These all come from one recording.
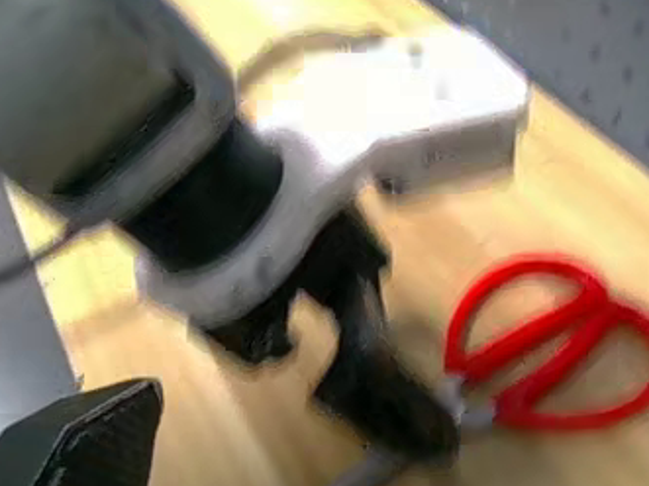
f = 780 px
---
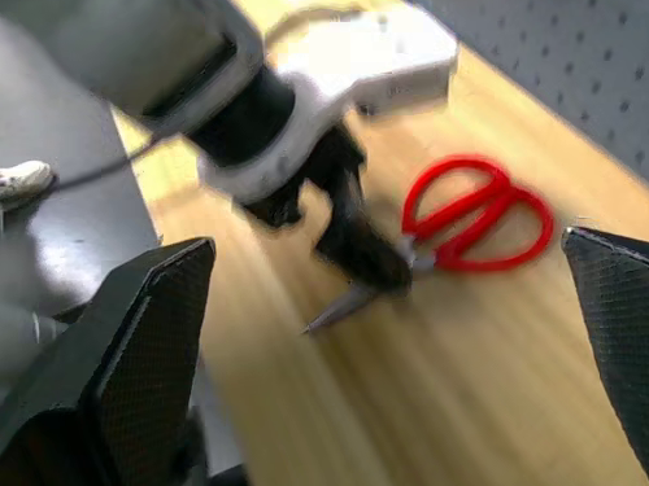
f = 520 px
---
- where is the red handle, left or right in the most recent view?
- Right.
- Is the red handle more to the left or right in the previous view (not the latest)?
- Right.
